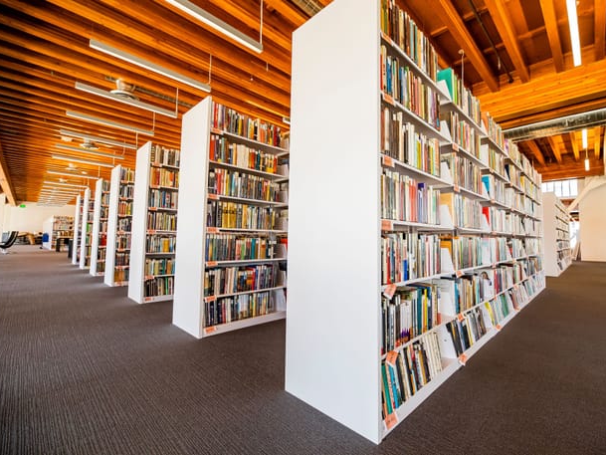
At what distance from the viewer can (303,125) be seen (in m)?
2.10

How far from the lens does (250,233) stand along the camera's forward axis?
4.01 metres

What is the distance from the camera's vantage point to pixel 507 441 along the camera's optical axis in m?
1.52

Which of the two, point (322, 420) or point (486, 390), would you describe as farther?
point (486, 390)

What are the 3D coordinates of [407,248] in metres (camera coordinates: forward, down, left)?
(1.83, 0.14, -0.68)

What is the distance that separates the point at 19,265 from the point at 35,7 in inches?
344

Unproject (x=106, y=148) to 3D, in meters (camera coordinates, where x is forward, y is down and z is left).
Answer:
(8.43, -2.34, 5.83)

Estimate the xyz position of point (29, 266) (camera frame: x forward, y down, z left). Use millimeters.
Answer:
(8576, 1176, 8268)

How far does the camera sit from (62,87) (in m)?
5.00

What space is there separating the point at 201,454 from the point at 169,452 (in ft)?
0.55

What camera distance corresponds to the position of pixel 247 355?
8.57 ft

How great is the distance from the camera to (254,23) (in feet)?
10.9

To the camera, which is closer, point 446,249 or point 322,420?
point 322,420

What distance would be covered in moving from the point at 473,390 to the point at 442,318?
522mm

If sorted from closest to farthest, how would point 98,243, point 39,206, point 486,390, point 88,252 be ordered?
point 486,390
point 98,243
point 88,252
point 39,206

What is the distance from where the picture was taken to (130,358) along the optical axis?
251 centimetres

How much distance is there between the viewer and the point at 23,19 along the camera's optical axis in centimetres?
349

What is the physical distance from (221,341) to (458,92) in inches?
135

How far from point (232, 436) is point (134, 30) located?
14.7ft

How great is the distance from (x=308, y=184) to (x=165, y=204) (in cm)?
384

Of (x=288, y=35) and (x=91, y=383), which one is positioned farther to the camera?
(x=288, y=35)

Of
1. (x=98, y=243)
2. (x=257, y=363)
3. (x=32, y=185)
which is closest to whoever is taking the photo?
(x=257, y=363)

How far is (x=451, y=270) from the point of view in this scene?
2.25 metres
